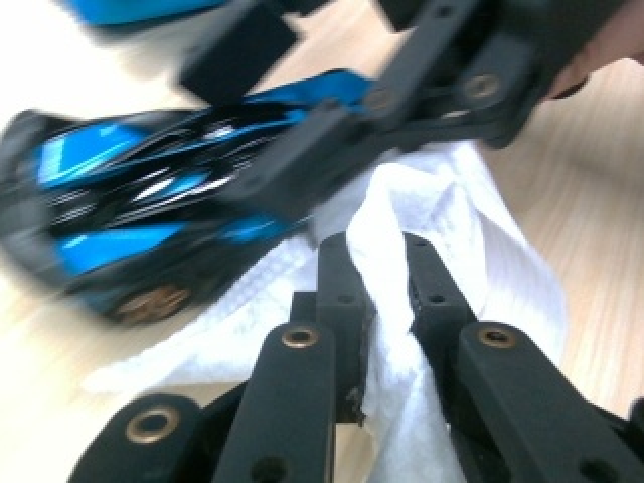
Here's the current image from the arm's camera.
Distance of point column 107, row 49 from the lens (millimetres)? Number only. 205
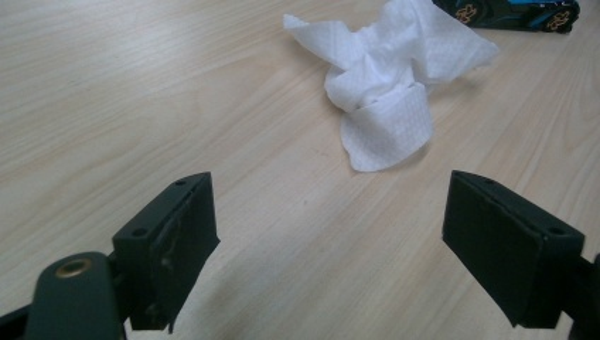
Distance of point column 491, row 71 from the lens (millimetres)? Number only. 230
